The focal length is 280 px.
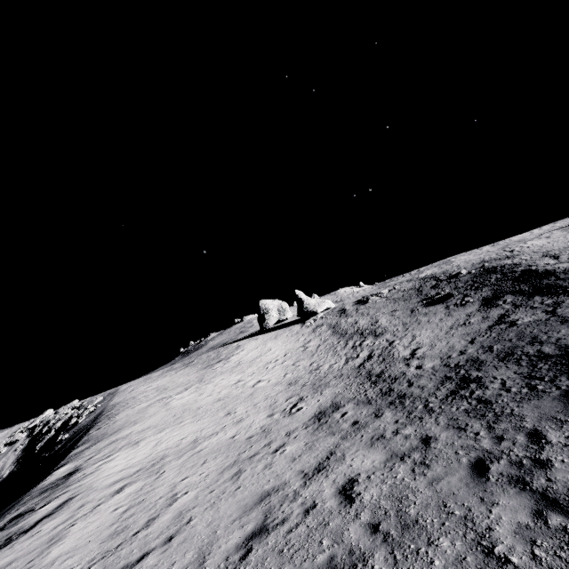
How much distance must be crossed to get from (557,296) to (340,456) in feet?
64.5

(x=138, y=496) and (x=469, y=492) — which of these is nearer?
(x=469, y=492)

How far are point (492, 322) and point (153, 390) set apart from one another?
35924 millimetres

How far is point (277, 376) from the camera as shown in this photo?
28922 millimetres

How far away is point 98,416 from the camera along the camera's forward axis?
107ft

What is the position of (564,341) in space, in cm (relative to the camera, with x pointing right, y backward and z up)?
(1206, -1223, -247)

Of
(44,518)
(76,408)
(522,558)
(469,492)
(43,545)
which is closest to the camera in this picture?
(522,558)

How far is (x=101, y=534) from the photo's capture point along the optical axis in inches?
364

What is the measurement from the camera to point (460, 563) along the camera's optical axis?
14.0 ft

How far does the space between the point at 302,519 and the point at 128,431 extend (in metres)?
21.0

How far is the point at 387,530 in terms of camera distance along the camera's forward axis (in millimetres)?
5504

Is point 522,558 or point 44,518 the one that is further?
point 44,518

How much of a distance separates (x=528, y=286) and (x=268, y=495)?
2707 centimetres

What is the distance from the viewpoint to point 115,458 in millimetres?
17156

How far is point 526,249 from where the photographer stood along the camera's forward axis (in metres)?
35.3

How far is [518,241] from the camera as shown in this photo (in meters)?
47.8

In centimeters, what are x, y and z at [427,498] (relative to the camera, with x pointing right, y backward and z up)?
(302, -602, -452)

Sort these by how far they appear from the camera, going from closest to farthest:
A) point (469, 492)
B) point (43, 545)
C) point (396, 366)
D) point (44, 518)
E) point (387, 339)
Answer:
point (469, 492) → point (43, 545) → point (44, 518) → point (396, 366) → point (387, 339)

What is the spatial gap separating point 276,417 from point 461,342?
43.4 ft

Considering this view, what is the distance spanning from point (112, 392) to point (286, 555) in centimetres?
4827

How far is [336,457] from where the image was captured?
9.66 metres

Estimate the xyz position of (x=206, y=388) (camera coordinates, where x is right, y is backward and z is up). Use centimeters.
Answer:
(-847, -3098, -1128)

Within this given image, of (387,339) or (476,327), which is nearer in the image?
(476,327)
